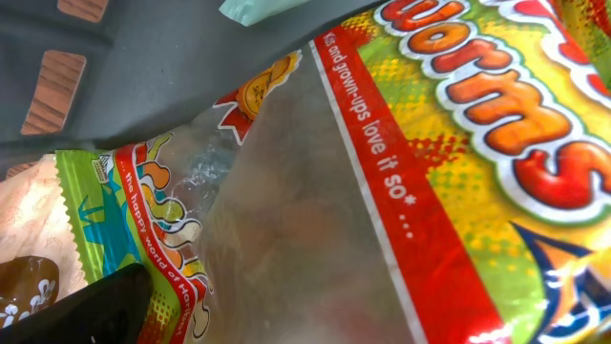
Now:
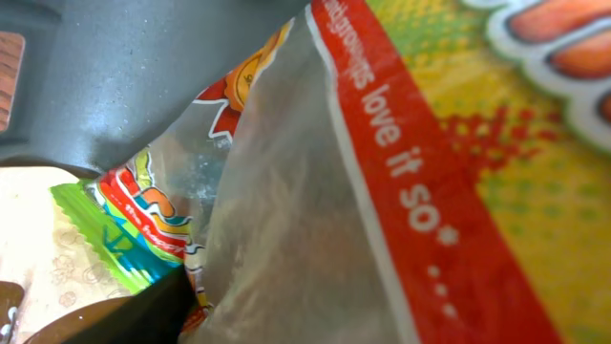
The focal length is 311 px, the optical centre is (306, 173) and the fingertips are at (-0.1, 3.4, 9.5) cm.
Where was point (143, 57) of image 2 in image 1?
[172, 75]
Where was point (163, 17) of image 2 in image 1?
[190, 44]
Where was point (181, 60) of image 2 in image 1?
[202, 78]
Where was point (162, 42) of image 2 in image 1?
[184, 63]
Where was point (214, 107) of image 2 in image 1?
[225, 108]
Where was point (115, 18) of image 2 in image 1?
[152, 44]
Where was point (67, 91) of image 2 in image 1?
[109, 100]
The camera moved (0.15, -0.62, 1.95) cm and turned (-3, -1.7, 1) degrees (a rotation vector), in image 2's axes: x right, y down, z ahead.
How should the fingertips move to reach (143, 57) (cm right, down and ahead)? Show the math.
In image 1: (172, 75)
Lens distortion: small
Without the rotation = (172, 75) rotated by (3, 1.7, -1) degrees = (179, 60)
Parallax in x = 179 - 143 = 36 px
Pixels from centre = 179 - 306 = -127 px
Depth = (focal length * move right - pixels from centre * move ahead) / parallax = (311 * 0.15 - (-127) * 1.95) / 36 = (46.65 - (-247.65)) / 36 = 294.3 / 36 = 8.2 cm
Right of the camera = (x - centre x) * depth / focal length = (143 - 306) * 8.2 / 311 = -4.3 cm
Down from the camera = (y - centre y) * depth / focal length = (57 - 173) * 8.2 / 311 = -3.1 cm
Offset = (right, down, depth) - fingertips = (-4.3, -3.1, 8.2) - (-0.1, 3.4, 9.5) = (-4.2, -6.5, -1.3) cm
Would the fingertips close on that exact spot? no
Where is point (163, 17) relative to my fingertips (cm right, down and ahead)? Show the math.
In image 1: (190, 44)
Lens distortion: small
Without the rotation = (190, 44) rotated by (3, 1.7, -1) degrees = (195, 28)
Parallax in x = 195 - 163 = 32 px
Pixels from centre = 195 - 306 = -111 px
Depth = (focal length * move right - pixels from centre * move ahead) / parallax = (311 * 0.15 - (-111) * 1.95) / 32 = (46.65 - (-216.45)) / 32 = 263.1 / 32 = 8.2 cm
Right of the camera = (x - centre x) * depth / focal length = (163 - 306) * 8.2 / 311 = -3.8 cm
Down from the camera = (y - centre y) * depth / focal length = (17 - 173) * 8.2 / 311 = -4.1 cm
Offset = (right, down, depth) - fingertips = (-3.8, -4.1, 8.2) - (-0.1, 3.4, 9.5) = (-3.7, -7.5, -1.3) cm
Would the fingertips close on that exact spot? no
